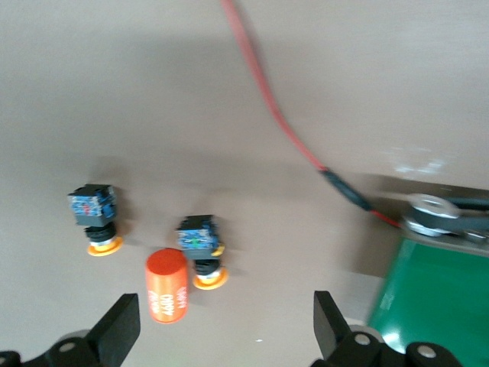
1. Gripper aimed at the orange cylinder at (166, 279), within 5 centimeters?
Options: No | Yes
No
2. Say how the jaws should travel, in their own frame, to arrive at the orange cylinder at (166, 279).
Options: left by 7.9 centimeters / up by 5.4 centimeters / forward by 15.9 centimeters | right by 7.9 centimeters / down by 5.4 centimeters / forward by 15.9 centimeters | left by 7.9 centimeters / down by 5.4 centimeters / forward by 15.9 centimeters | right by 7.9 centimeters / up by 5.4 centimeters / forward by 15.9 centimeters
left by 7.9 centimeters / down by 5.4 centimeters / forward by 15.9 centimeters
